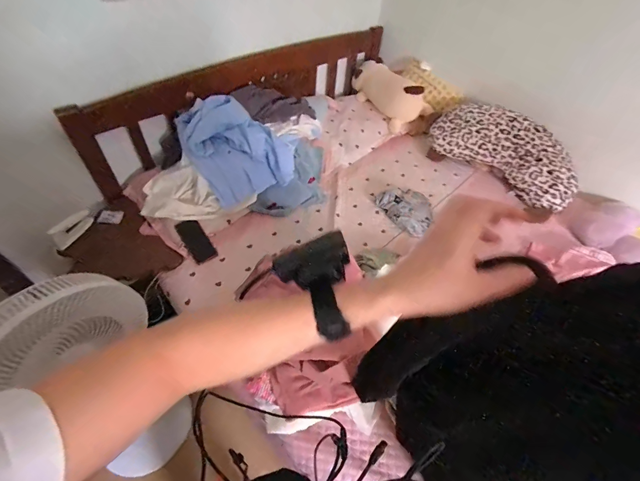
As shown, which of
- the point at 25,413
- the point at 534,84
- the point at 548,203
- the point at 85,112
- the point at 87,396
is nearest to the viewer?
the point at 25,413

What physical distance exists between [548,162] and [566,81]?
38.6 centimetres

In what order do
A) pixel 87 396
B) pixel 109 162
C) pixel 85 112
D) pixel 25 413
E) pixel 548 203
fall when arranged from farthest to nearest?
1. pixel 548 203
2. pixel 109 162
3. pixel 85 112
4. pixel 87 396
5. pixel 25 413

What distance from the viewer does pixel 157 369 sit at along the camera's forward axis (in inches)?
9.76

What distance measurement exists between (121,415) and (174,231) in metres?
1.007

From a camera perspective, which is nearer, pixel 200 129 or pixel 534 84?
pixel 200 129

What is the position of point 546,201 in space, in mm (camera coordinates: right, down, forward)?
(919, -158, 1300)

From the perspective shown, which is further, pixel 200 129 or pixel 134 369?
pixel 200 129

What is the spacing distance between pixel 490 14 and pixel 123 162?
1636 millimetres

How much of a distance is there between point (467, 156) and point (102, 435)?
1.549m

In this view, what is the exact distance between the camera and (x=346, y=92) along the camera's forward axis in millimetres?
1825

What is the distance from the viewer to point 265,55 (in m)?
1.439

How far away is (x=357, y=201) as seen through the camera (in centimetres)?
130.9

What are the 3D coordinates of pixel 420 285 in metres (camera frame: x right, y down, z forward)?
(0.086, 0.038, 0.274)

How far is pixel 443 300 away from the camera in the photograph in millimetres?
272

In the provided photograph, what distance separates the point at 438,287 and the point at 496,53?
164.0 centimetres

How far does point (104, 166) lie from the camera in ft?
3.886

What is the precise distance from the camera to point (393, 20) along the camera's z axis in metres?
1.758

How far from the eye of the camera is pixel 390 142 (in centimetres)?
159.2

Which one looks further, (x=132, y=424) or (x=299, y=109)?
(x=299, y=109)

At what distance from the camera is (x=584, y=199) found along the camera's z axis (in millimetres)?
1282

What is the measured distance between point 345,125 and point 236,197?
699 mm

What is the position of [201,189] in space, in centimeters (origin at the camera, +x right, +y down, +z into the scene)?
(-39.9, -17.2, 108.4)
